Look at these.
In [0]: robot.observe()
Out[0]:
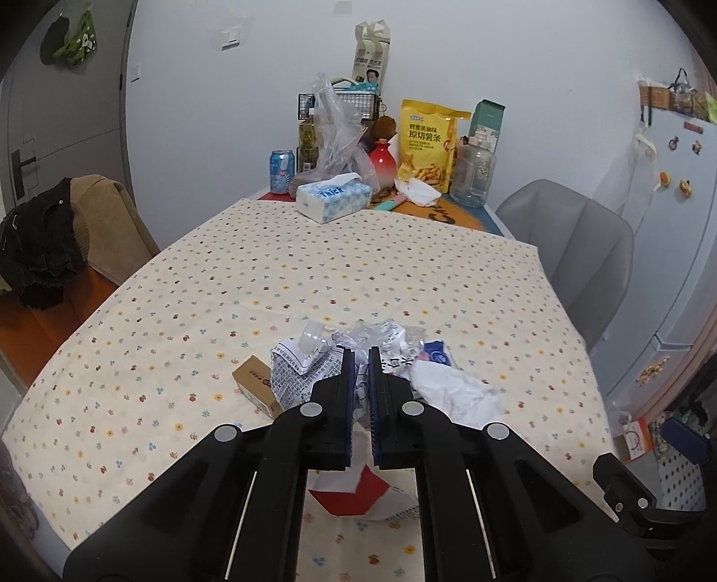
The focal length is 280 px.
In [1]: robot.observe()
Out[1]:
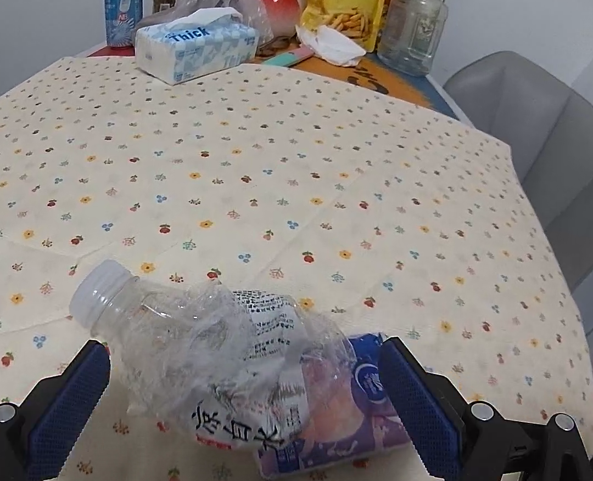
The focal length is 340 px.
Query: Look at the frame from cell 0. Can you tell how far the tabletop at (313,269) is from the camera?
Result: The tabletop at (313,269) sits 39.2cm from the camera.
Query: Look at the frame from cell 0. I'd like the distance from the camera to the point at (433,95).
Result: The point at (433,95) lies at roughly 78.1cm from the camera.
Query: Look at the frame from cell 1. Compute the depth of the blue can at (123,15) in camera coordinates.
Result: From the look of it, the blue can at (123,15) is 40.5cm from the camera.
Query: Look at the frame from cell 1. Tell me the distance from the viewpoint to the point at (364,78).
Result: Measured from the camera, the point at (364,78) is 51.0cm away.
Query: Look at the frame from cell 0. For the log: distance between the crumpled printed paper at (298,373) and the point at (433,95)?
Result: The estimated distance from the point at (433,95) to the crumpled printed paper at (298,373) is 101.7cm.
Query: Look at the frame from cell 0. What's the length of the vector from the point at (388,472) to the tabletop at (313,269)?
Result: The point at (388,472) and the tabletop at (313,269) sit about 28.7cm from each other.
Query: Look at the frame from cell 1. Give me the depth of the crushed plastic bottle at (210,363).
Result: The depth at the crushed plastic bottle at (210,363) is 10.8cm.
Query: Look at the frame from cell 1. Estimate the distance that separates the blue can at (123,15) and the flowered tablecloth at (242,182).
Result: Measured point to point, the blue can at (123,15) and the flowered tablecloth at (242,182) are 43.2cm apart.
